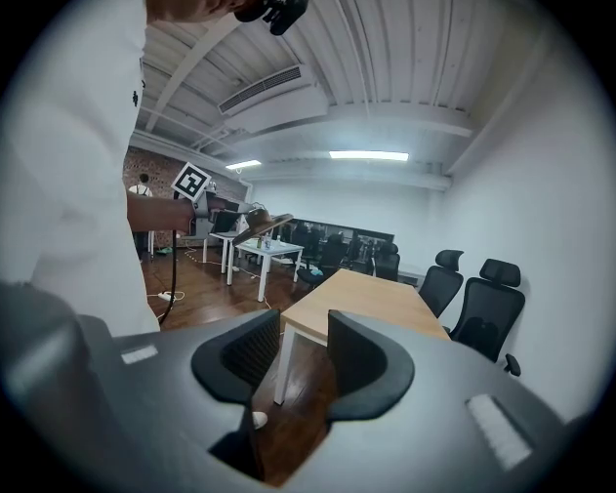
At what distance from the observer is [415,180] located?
1.948m

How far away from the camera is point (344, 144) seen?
7.263 feet

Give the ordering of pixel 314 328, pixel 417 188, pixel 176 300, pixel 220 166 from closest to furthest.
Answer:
pixel 314 328 → pixel 176 300 → pixel 417 188 → pixel 220 166

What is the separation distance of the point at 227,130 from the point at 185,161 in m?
1.450

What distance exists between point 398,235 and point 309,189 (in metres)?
2.082

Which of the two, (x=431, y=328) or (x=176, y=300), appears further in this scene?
(x=176, y=300)

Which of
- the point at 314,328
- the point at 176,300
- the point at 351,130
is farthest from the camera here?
the point at 351,130

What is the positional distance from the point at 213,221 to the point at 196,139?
347.2 cm

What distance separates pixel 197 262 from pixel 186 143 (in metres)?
2.589

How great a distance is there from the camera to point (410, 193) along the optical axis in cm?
234.5

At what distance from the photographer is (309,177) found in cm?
284.4

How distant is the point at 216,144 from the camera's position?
99.17 inches

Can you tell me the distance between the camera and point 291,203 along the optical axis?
3405 millimetres

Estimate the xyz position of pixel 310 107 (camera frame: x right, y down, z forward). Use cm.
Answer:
(3.0, -150.1, 125.0)

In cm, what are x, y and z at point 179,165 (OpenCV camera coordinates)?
(-282.5, -176.5, 238.3)

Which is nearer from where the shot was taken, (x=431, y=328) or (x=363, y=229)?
(x=431, y=328)

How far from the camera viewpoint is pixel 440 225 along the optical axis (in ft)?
6.412

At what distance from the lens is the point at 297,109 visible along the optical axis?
1.294 m

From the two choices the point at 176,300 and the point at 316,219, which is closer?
the point at 176,300

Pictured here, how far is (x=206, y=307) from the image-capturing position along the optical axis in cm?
131.9

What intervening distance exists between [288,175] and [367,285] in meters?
2.801

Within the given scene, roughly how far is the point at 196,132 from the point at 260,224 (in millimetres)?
3172

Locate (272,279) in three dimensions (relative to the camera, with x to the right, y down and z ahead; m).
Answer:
(-0.599, 0.567, 2.460)
